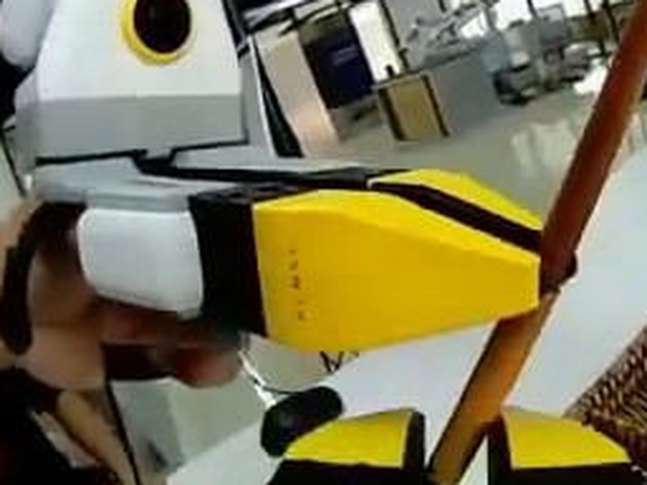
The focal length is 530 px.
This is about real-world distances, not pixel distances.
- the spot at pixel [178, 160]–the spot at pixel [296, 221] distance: 0.080 meters.
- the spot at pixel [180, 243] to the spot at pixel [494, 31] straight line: 5.845 meters.
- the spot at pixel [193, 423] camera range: 2.245 meters.
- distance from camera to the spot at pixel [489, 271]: 0.093 meters.
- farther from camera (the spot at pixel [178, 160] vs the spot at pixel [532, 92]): The spot at pixel [532, 92].
